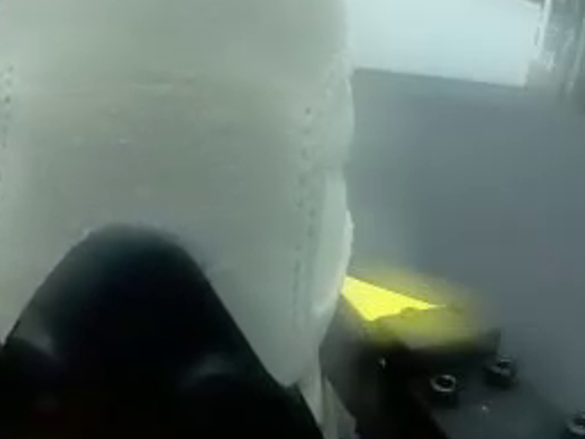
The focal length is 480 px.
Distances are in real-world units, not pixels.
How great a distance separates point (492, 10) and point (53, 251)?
51.6cm

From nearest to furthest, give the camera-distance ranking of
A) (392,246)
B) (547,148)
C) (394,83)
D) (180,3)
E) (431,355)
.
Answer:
1. (180,3)
2. (431,355)
3. (392,246)
4. (547,148)
5. (394,83)

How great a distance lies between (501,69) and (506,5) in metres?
0.07

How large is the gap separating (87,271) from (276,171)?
0.03 m

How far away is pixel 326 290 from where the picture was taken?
0.09m

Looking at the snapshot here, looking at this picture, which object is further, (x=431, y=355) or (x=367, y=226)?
(x=367, y=226)

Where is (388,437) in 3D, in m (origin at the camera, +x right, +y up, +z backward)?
(0.020, -0.042, -0.084)

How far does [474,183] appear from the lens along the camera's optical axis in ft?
0.87

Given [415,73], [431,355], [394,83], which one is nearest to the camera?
[431,355]

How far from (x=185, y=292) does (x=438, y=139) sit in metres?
0.28

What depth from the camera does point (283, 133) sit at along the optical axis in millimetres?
71

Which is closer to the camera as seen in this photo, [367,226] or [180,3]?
[180,3]

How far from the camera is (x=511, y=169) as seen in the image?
0.959 ft

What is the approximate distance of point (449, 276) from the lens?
186mm

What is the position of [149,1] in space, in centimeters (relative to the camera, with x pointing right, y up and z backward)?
(-1.9, 3.0, -5.9)

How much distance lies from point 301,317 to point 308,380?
2.3 cm

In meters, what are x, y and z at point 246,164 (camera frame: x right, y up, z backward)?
(-0.007, 0.008, -0.070)

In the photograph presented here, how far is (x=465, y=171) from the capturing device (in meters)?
0.28

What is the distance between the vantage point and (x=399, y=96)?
386 mm

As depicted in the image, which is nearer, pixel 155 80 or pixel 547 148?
pixel 155 80

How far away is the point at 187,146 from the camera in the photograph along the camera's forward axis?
0.216 feet

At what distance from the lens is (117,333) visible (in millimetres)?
63
